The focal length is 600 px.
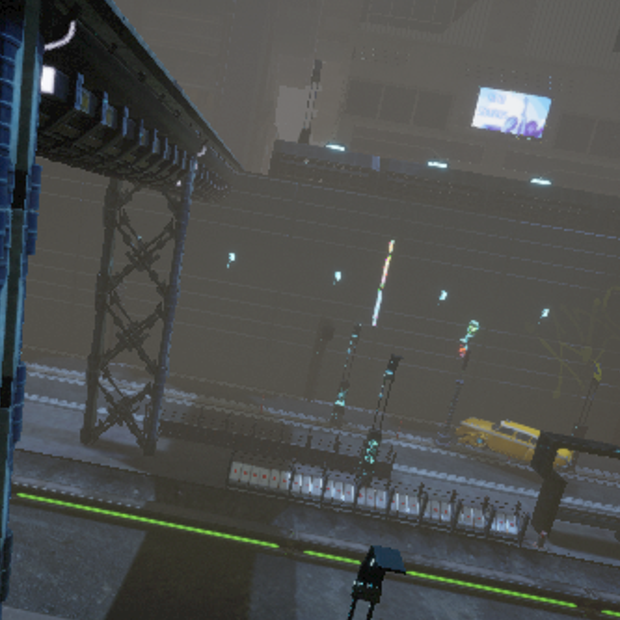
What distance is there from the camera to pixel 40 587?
1475 cm

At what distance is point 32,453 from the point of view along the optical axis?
67.3 feet

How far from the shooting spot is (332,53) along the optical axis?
5399 centimetres

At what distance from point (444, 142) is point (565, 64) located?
31.0ft

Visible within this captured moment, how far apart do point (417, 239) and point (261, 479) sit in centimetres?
1840

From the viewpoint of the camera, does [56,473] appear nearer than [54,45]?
No

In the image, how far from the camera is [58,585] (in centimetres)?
1500

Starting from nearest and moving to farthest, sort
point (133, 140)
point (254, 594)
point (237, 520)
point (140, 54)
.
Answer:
point (140, 54)
point (133, 140)
point (254, 594)
point (237, 520)

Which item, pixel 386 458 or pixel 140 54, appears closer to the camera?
pixel 140 54

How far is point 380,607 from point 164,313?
1229cm

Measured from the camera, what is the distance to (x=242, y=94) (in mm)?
47891

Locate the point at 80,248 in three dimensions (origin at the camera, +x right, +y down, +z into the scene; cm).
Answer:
(-1353, -350, 3422)

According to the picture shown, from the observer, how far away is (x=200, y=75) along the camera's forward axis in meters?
47.2

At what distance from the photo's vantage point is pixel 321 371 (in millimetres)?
35593

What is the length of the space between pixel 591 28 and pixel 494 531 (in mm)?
40669

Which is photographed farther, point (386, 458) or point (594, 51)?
point (594, 51)

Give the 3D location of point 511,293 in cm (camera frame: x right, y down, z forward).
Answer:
(1099, -66, 3539)

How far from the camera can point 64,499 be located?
19.0 metres

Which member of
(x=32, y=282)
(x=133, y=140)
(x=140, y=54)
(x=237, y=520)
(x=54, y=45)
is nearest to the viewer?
(x=54, y=45)

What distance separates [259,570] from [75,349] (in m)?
22.0

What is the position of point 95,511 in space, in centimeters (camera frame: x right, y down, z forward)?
(-734, 690, 1897)

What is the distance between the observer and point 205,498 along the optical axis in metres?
20.7

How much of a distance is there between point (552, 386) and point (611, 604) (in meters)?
17.4
